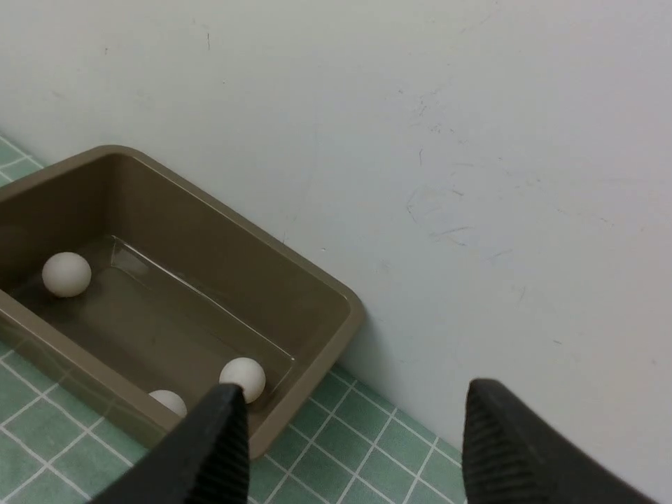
measured depth of the spot at pixel (517, 353):
552 mm
line length the spot at pixel (193, 116) to the spot at pixel (593, 385):
430 mm
camera-to-spot at pixel (593, 385) distance:
533 mm
the spot at pixel (159, 364) depth (from camera):
575 mm
depth at the spot at pixel (453, 425):
621 mm
